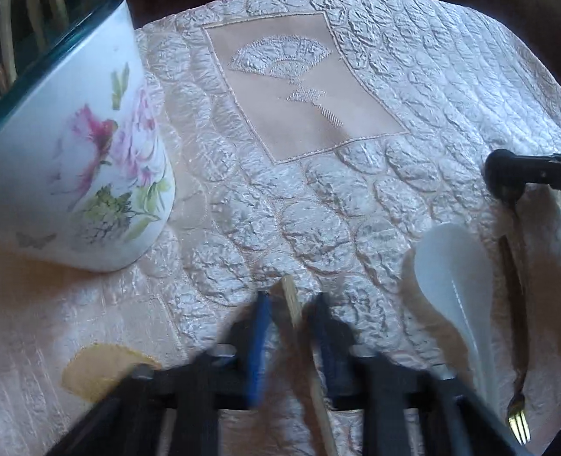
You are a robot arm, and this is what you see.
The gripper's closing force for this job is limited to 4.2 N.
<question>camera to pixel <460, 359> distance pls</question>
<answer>10.4 centimetres</answer>
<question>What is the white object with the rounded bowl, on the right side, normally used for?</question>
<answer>Eating or scooping food</answer>
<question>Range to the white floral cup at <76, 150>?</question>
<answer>5.9 centimetres</answer>
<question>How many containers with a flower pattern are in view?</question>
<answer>Just one</answer>
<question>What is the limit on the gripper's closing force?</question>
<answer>4.2 N</answer>
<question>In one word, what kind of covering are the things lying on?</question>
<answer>Tablecloth</answer>
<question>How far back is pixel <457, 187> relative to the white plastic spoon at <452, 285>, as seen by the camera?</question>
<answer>2.9 centimetres</answer>
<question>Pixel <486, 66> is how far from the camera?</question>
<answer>20.8 centimetres</answer>
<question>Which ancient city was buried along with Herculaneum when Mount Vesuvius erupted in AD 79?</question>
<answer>The city of Pompeii was buried in that eruption.</answer>
